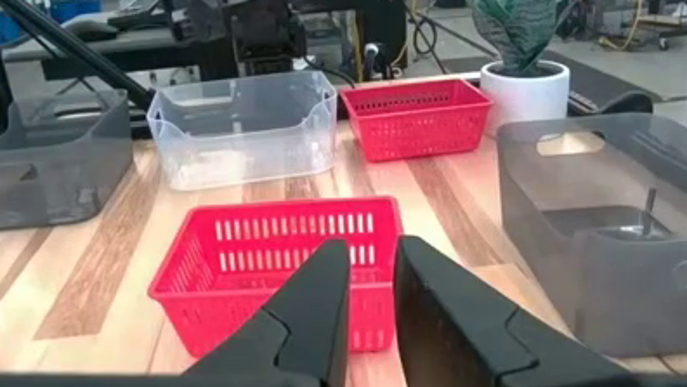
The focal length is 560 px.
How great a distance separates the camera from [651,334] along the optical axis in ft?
1.085

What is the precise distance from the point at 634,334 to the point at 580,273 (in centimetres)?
4.6

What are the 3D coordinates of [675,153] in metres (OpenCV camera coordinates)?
(0.260, -0.032, 0.453)

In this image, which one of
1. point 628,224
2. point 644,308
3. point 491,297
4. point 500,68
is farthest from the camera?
point 500,68

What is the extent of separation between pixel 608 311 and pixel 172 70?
3.537 ft

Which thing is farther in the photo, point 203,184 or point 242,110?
point 242,110

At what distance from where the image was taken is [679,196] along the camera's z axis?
0.455m

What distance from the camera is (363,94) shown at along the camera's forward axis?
723mm

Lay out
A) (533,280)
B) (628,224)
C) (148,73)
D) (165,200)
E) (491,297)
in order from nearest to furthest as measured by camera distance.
1. (491,297)
2. (533,280)
3. (628,224)
4. (165,200)
5. (148,73)

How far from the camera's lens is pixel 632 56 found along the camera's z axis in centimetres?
416.8

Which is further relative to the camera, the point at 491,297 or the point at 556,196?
the point at 556,196

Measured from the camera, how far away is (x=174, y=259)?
1.184 ft

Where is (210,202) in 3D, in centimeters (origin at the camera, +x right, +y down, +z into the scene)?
(-13.3, 0.8, 55.9)

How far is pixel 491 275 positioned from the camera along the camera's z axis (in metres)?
0.421

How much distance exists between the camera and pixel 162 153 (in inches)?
22.72

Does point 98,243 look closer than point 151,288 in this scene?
No

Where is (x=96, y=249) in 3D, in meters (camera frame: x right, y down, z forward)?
(-0.218, 0.049, 0.486)

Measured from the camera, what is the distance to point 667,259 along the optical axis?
302 millimetres

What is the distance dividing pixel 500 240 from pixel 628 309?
0.147 meters

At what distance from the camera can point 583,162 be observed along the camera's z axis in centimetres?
49.1

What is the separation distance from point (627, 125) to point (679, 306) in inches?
8.14

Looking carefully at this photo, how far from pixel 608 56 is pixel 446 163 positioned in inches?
161.37

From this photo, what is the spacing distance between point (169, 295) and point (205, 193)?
10.68 inches
